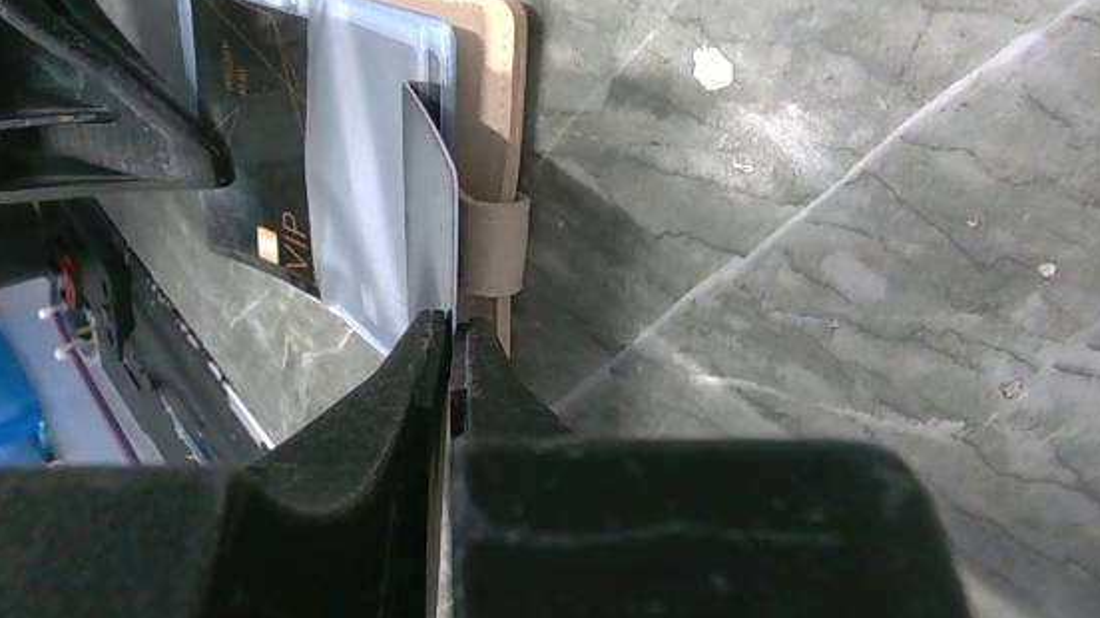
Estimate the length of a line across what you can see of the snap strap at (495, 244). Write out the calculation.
Real size: about 2.2 cm
Endpoints: (495, 202), (495, 298)
Size in the image = 298 - 202 = 96 px
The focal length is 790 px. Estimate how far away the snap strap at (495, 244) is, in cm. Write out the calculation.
Distance = focal length * real size / size in the image = 790 * 2.2 / 96 = 18.1 cm
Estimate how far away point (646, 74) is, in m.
0.14
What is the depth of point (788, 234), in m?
0.13
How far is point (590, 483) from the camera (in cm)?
3.3
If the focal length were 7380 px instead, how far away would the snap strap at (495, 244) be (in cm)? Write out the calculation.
Distance = focal length * real size / size in the image = 7380 * 2.2 / 96 = 169.1 cm
